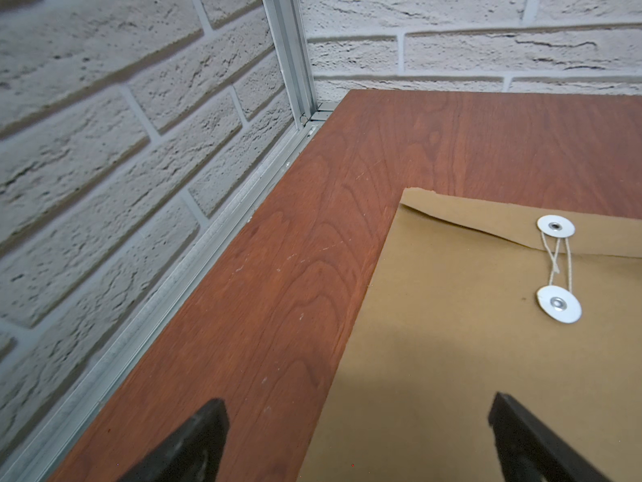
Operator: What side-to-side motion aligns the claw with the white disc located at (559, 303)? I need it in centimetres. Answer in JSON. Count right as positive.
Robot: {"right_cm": 12.2}
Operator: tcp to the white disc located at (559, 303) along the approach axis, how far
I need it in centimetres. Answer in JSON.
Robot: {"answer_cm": 7.5}
